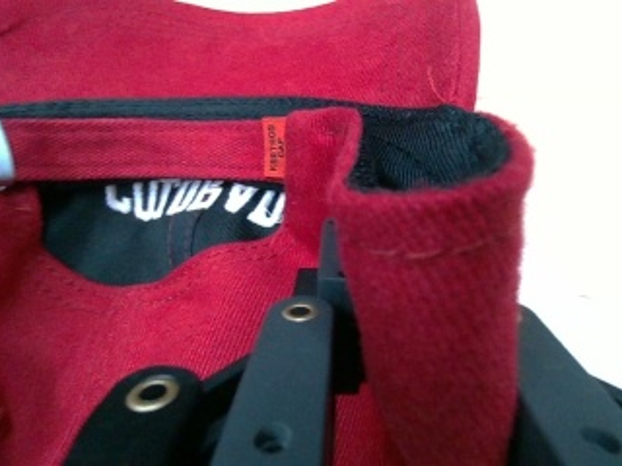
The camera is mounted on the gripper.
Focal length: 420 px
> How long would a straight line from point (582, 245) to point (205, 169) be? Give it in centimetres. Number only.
11.2
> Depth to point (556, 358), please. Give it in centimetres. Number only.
6.3
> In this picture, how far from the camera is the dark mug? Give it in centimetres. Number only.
not in frame
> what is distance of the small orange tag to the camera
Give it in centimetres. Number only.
12.4
